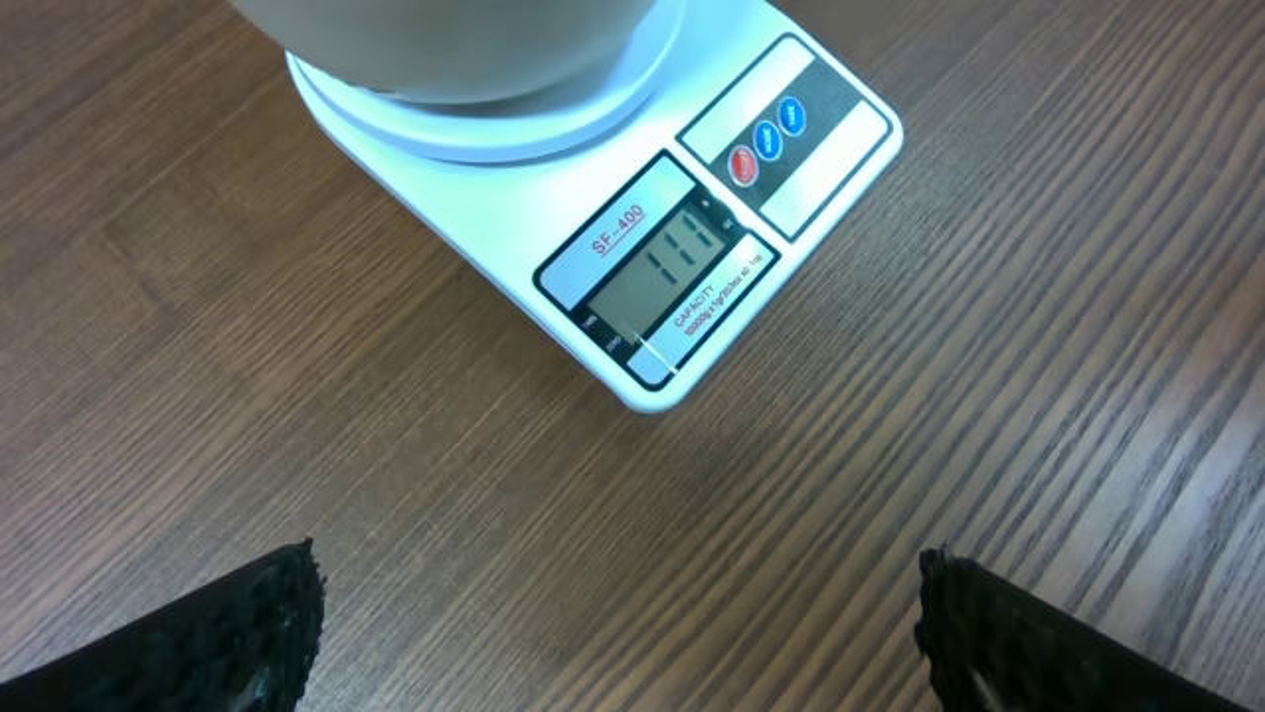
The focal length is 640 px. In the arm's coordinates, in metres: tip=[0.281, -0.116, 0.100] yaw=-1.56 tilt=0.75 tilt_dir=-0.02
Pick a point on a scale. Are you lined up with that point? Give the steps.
Scale: pixel (639, 190)
Spot straight below the gripper: (620, 567)
Gap right in the image ≈ 0.004 m
Gap up in the image ≈ 0.122 m
Image right, in the arm's axes = (cos(yaw), sin(yaw)) = (cos(-1.56), sin(-1.56)) = (0.011, -1.000)
Image up, in the arm's axes = (-sin(yaw), cos(yaw)) = (1.000, 0.011)
Move = gap right · image right + gap up · image up = 0.004 · (0.011, -1.000) + 0.122 · (1.000, 0.011) = (0.122, -0.003) m
Goal = tip + move = (0.281, -0.116) + (0.122, -0.003) = (0.403, -0.119) m
Distance to move = √(0.122² + (-0.003)²) = 0.122 m
Lined up (within 0.02 m)? 0.122 ≥ 0.02, so no
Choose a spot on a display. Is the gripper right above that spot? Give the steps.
Display: pixel (678, 254)
Spot straight below the gripper: (620, 567)
Gap right in the image ≈ 0.018 m
Gap up in the image ≈ 0.100 m
Image right, in the arm's axes = (cos(yaw), sin(yaw)) = (cos(-1.56), sin(-1.56)) = (0.011, -1.000)
Image up, in the arm's axes = (-sin(yaw), cos(yaw)) = (1.000, 0.011)
Move = gap right · image right + gap up · image up = 0.018 · (0.011, -1.000) + 0.100 · (1.000, 0.011) = (0.100, -0.017) m
Goal = tip + move = (0.281, -0.116) + (0.100, -0.017) = (0.381, -0.133) m
Distance to move = √(0.100² + (-0.017)²) = 0.101 m
Lined up (within 0.02 m)? 0.101 ≥ 0.02, so no
